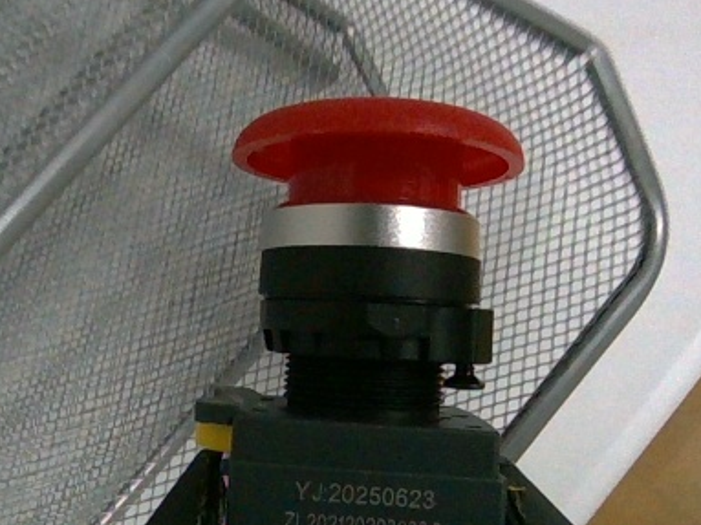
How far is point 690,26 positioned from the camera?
10.45 inches

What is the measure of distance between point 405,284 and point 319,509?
0.088ft

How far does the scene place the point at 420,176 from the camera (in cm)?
8.7

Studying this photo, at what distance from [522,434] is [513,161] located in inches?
3.08

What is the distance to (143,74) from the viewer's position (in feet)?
0.465

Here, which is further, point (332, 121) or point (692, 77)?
point (692, 77)

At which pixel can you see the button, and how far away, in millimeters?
[370,192], 85 millimeters

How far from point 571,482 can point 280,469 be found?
0.534ft

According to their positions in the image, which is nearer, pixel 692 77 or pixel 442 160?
pixel 442 160

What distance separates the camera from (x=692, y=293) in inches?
9.27

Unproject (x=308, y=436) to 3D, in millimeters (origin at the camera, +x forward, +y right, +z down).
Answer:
(81, -5, 19)

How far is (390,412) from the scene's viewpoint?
0.280ft

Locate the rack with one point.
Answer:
[608,125]

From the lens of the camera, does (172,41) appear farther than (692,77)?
No

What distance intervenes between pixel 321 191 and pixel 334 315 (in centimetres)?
1.5

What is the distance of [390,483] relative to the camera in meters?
0.080

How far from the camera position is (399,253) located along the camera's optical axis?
84 mm

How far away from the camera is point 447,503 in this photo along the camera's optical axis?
0.080 metres

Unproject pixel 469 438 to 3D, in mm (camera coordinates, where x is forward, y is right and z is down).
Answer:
(82, 13, 20)
